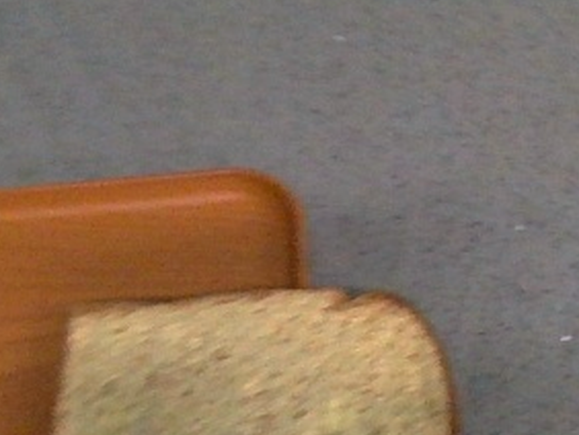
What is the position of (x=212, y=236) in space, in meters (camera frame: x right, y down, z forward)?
(-0.033, 0.009, 0.356)

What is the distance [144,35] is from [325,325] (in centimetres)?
21.9

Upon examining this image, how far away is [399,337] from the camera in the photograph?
280 millimetres

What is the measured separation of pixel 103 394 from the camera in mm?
297

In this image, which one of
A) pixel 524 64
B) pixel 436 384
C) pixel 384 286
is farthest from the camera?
pixel 524 64

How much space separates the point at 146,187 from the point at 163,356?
0.311 ft

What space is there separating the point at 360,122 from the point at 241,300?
12.1cm

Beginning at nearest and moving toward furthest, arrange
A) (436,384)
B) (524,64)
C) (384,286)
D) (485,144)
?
(436,384) → (384,286) → (485,144) → (524,64)

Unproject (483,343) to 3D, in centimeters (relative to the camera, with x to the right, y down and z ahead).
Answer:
(7.5, 4.9, 31.3)

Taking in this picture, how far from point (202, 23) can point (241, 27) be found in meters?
0.022

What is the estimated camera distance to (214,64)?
42.1 centimetres

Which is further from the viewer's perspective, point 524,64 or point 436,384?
point 524,64

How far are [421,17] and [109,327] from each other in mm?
227

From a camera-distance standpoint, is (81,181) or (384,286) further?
(81,181)

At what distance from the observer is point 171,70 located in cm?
42.1

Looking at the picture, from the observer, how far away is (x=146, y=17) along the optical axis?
449mm

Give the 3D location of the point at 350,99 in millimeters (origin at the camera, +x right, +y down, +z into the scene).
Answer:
(29, -55, 396)

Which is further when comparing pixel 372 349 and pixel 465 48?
pixel 465 48

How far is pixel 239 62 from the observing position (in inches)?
16.53

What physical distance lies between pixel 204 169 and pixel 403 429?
16.8 cm

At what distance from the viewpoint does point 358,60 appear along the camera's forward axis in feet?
1.350

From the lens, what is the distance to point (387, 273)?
336 millimetres

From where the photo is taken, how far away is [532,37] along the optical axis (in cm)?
40.9
